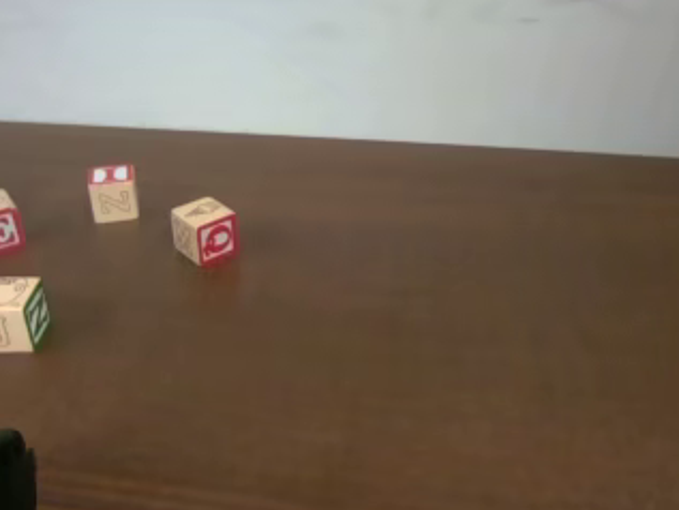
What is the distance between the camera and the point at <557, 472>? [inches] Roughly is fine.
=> 12 inches.
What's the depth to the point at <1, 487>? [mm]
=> 90 millimetres.
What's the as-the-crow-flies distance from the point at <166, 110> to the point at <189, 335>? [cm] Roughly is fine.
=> 31 centimetres.
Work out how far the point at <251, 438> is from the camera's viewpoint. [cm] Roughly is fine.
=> 33 centimetres.
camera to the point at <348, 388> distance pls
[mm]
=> 357 millimetres.
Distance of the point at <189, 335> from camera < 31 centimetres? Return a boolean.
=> False
